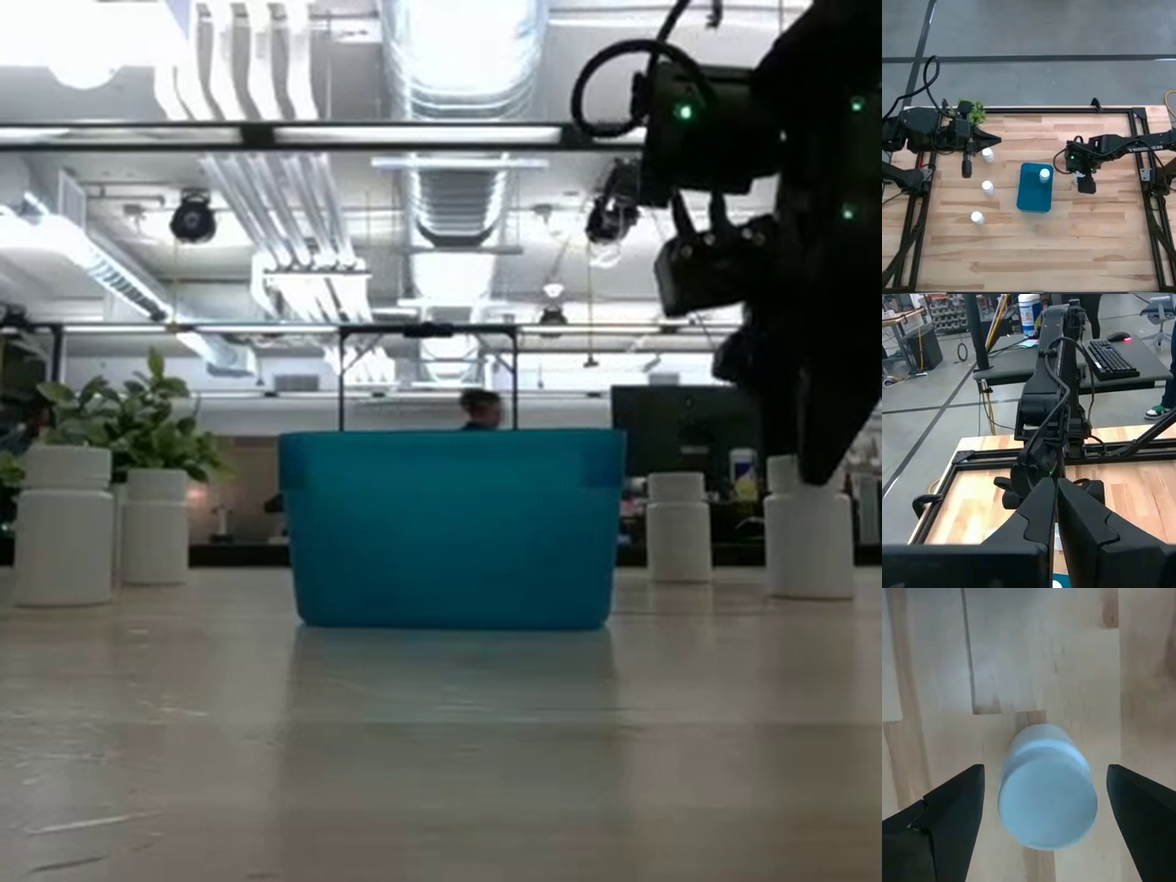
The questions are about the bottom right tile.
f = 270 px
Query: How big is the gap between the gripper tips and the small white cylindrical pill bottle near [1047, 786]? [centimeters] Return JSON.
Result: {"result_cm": 1.8}
